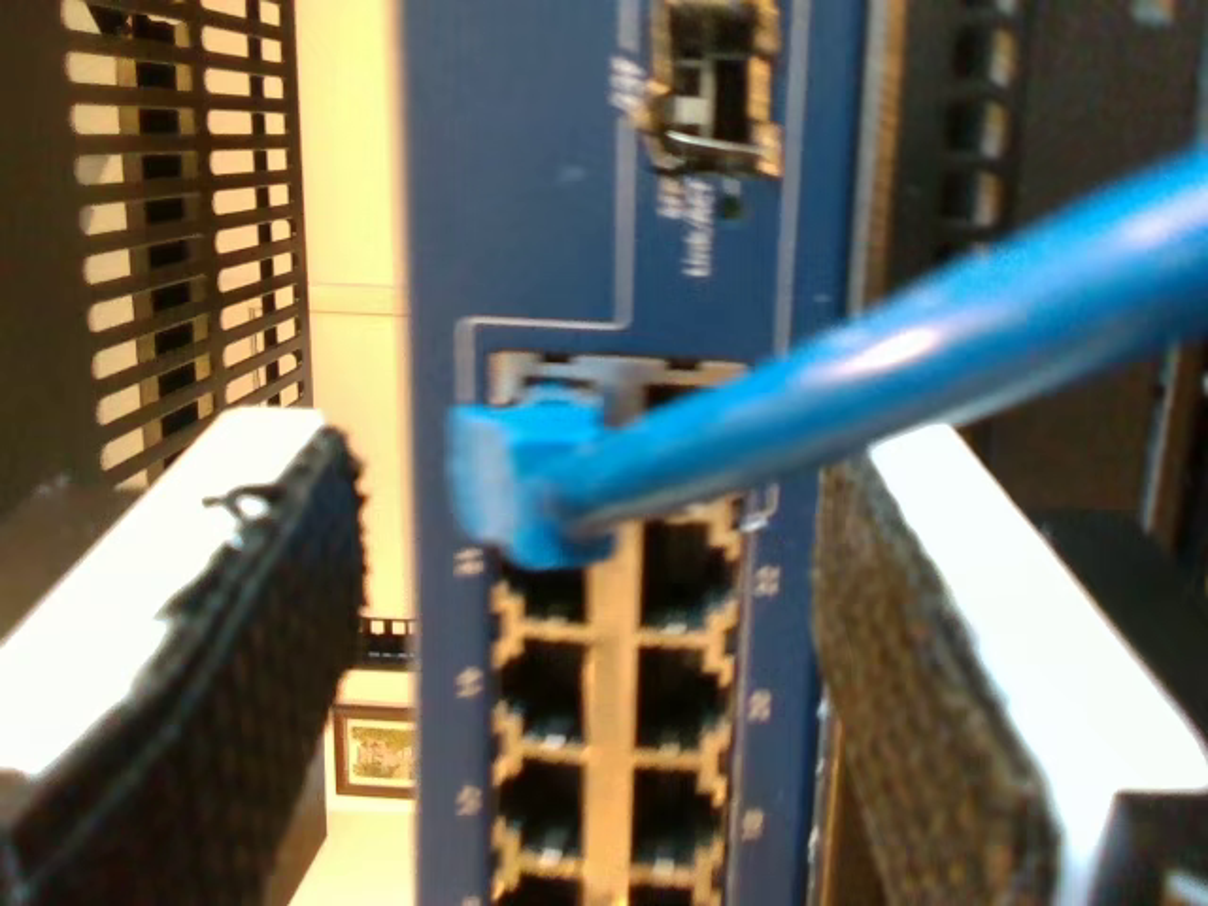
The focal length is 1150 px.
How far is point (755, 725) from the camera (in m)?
0.12
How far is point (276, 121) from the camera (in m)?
0.48
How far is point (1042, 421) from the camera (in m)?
0.10
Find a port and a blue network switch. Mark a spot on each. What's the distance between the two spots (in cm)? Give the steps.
Port: at (703, 117), depth ≈ 10.6 cm
Blue network switch: at (606, 259), depth ≈ 11.1 cm
Difference in the image plane ≈ 1.5 cm
Depth difference = 11.1 − 10.6 = 0.5 cm
Total distance = √(difference in the image plane² + depth difference²) = √(1.5² + 0.5²) = 1.6 cm
